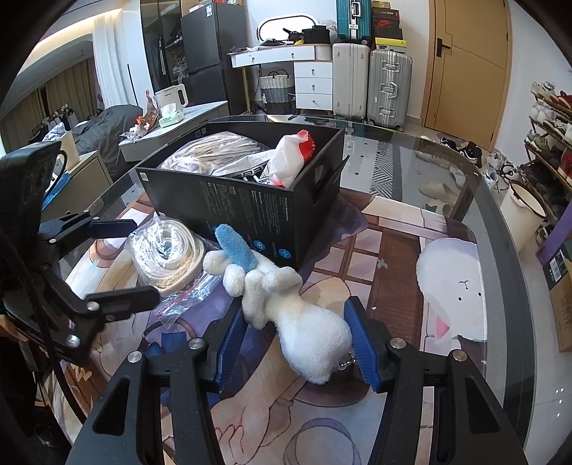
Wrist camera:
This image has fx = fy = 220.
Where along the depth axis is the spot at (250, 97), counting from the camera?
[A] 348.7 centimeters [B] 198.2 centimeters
B
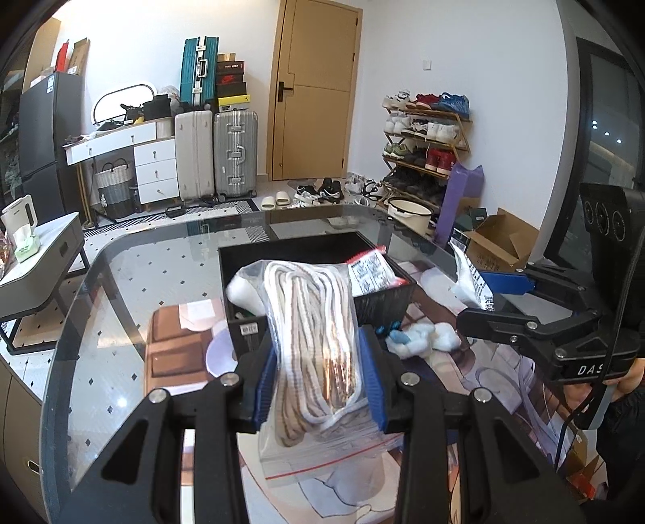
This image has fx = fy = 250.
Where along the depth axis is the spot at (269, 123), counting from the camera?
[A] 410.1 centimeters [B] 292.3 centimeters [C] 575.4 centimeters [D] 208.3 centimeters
D
